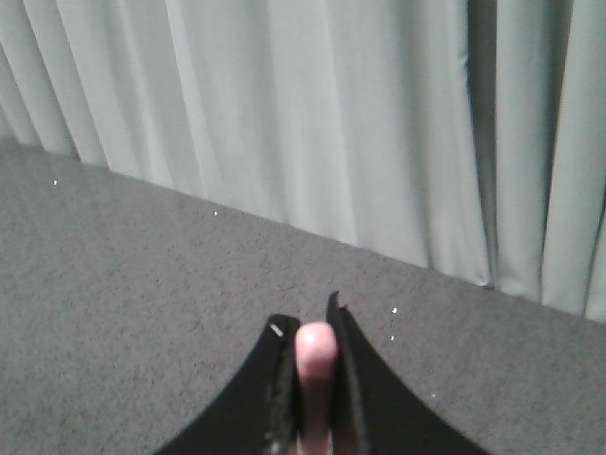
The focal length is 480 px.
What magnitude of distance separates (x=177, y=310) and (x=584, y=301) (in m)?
0.520

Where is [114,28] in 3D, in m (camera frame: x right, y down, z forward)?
(-0.317, -0.334, 0.804)

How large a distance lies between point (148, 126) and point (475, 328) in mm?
662

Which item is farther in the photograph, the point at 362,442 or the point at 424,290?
the point at 424,290

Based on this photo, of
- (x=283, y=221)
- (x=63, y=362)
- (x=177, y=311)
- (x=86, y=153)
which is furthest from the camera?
(x=86, y=153)

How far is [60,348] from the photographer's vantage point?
617 mm

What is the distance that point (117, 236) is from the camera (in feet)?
2.686

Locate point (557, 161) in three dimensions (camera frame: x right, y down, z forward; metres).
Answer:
(0.273, -0.070, 0.516)

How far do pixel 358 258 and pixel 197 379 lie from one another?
29.3 centimetres

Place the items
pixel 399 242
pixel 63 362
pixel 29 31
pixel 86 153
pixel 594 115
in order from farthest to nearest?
pixel 86 153, pixel 29 31, pixel 399 242, pixel 63 362, pixel 594 115

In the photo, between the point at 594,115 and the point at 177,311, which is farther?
the point at 177,311

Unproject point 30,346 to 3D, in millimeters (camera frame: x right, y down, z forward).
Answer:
(-351, 153, 624)

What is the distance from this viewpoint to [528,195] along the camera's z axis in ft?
1.823

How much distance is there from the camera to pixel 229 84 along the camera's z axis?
72.5cm

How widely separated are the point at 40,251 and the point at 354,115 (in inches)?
22.19

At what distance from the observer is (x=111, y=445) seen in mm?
499

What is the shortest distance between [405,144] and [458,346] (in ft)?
0.832

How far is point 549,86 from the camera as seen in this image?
0.493 metres

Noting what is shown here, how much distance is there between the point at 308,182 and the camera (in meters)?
0.743

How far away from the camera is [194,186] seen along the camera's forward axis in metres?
0.909

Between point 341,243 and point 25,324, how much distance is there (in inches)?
18.18

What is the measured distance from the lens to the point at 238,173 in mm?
822

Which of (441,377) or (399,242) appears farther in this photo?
(399,242)
